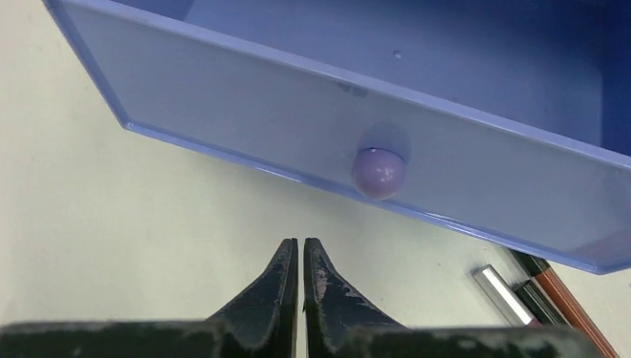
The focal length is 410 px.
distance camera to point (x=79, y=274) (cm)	23.9
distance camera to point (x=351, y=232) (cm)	26.6
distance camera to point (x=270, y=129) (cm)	15.6
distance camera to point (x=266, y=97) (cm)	14.0
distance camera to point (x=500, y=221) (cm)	16.8
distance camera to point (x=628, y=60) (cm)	20.6
